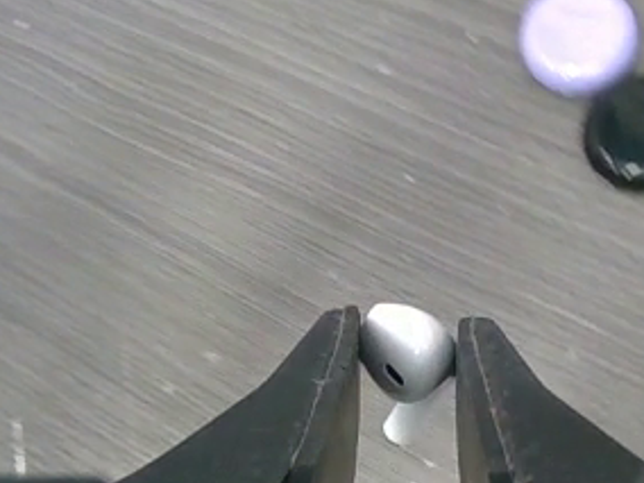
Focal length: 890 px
Input: i need the depth for the spot at pixel column 207, row 139
[mm]
Output: The distance from the camera to the spot at pixel column 207, row 139 is 419mm.
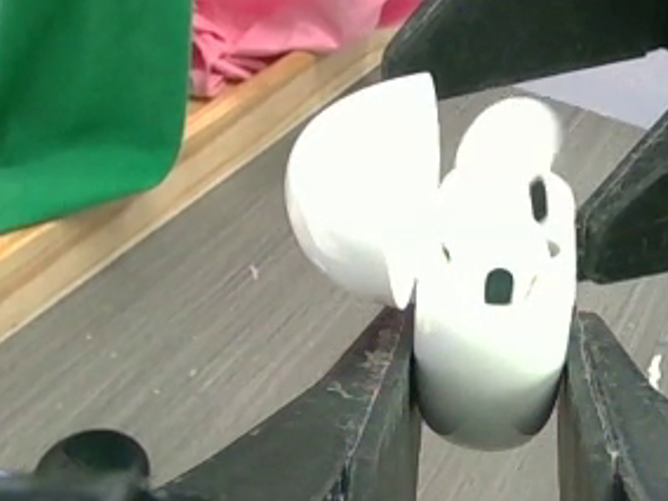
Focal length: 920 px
Input: i need the depth for the spot at pixel column 485, row 142
[mm]
Output: The distance from the camera to the spot at pixel column 485, row 142 is 126mm.
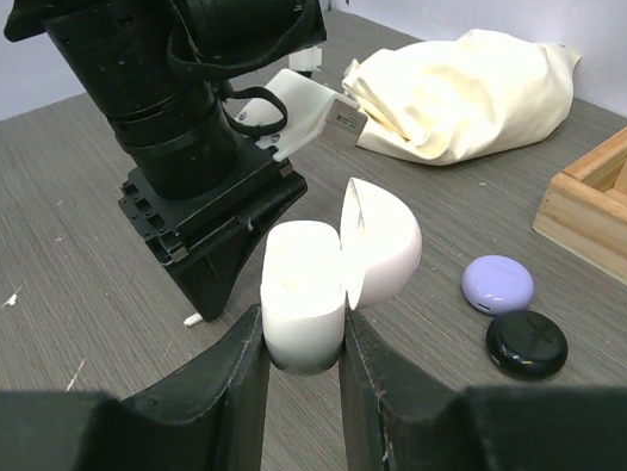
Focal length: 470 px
Input: i need the depth for the spot at pixel column 280, row 360
[mm]
Output: The distance from the camera to the spot at pixel column 280, row 360 is 113mm.
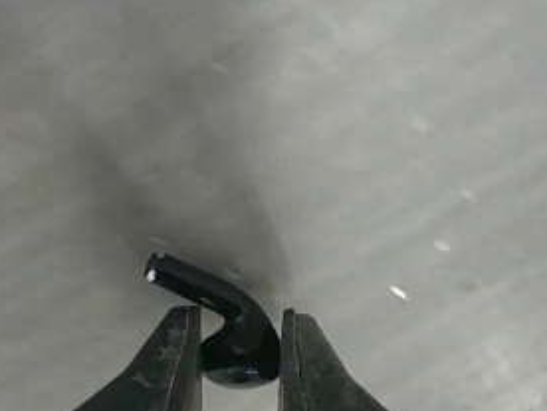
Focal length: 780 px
Input: i need the depth for the spot at pixel column 512, row 233
[mm]
Output: The distance from the camera to the spot at pixel column 512, row 233 is 158mm.
